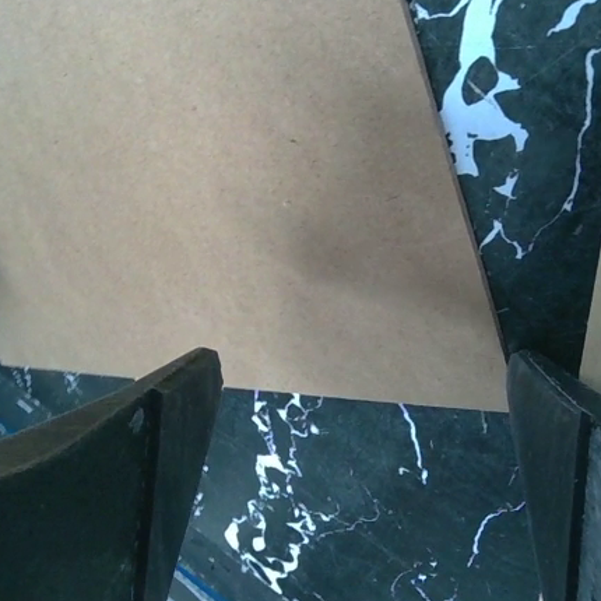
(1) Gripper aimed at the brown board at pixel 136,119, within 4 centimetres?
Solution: No.
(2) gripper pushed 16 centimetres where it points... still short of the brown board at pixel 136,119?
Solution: No.
